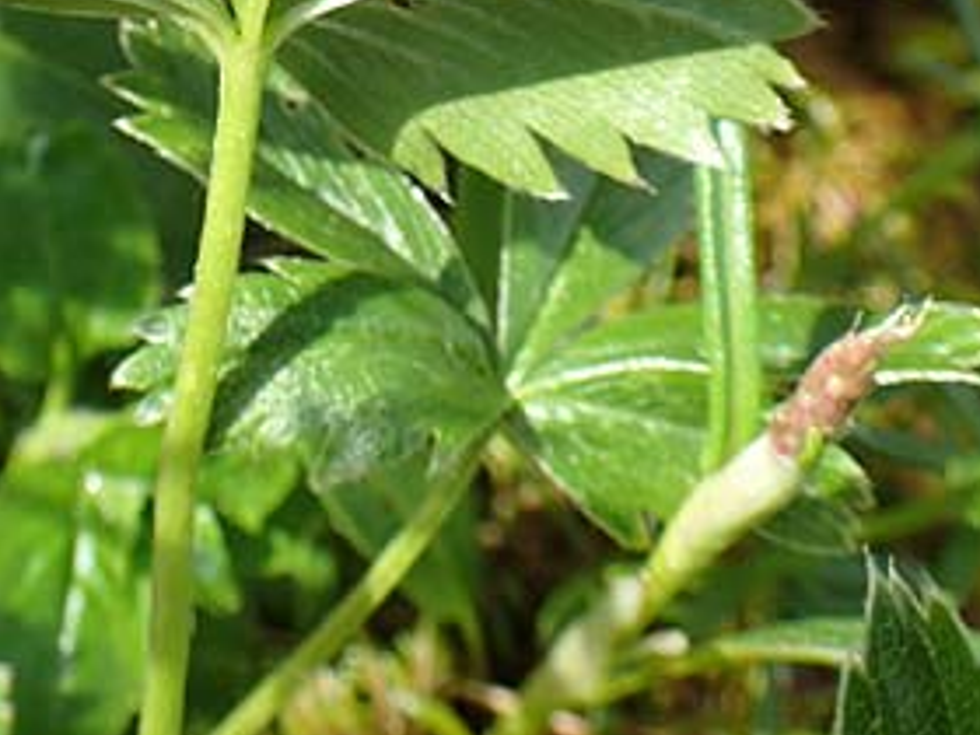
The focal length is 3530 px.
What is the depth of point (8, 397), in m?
0.16
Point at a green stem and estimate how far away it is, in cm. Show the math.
Position in the image: (729, 299)
Edges: (726, 120), (729, 456)
Span in the image = sqrt((729 - 726)^2 + (456 - 120)^2) = 336 px
Actual span: about 1.2 cm
Distance = focal length * actual span / span in the image = 3530 * 1.2 / 336 = 12.6 cm
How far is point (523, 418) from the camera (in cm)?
13.4
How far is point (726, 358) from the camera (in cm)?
12.9
